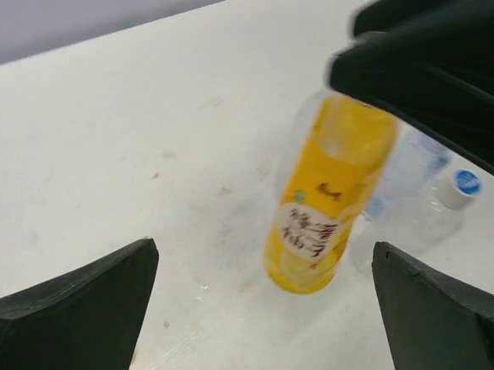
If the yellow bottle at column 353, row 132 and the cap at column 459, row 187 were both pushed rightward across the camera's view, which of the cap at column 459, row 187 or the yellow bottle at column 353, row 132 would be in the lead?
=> the cap
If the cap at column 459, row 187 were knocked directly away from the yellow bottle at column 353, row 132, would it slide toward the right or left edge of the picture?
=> right
